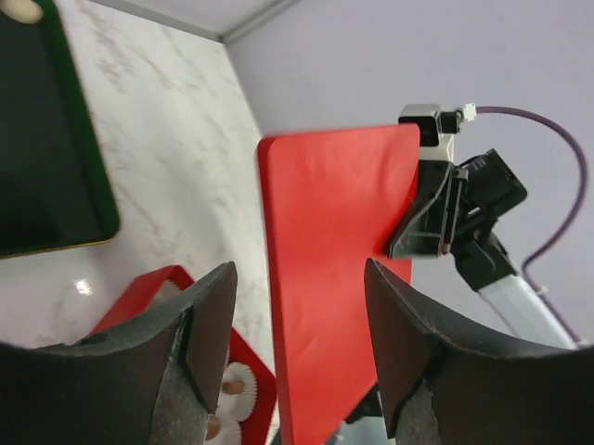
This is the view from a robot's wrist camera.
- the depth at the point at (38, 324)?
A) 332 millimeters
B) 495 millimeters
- A
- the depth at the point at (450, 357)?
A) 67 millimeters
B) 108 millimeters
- A
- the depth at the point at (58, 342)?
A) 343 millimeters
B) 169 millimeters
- A
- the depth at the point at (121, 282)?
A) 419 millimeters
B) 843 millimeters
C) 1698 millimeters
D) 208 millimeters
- A
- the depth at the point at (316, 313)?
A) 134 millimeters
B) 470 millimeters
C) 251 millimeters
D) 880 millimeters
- C
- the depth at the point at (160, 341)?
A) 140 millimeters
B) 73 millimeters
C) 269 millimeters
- B
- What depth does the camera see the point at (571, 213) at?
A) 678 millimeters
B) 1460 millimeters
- A
